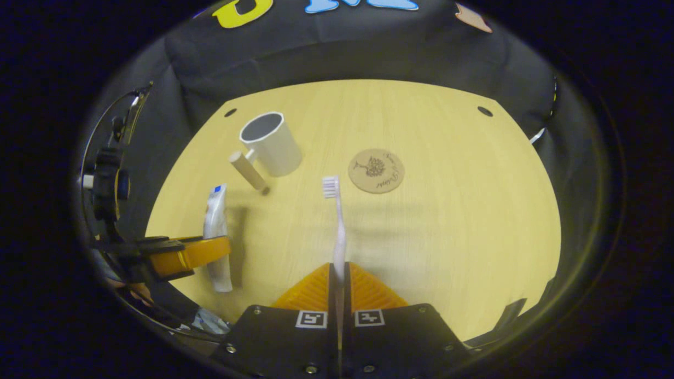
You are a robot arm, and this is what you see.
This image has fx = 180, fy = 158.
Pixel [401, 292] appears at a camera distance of 17.4 centimetres.
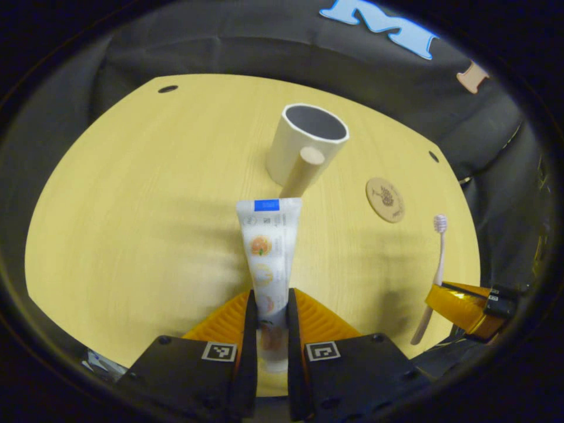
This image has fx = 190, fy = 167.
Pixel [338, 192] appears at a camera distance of 29.1 centimetres.
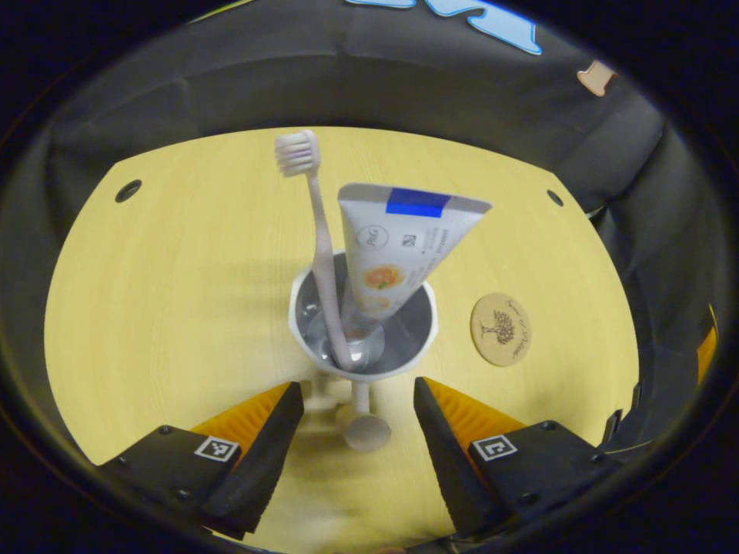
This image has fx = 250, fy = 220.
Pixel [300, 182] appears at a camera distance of 31.1 centimetres.
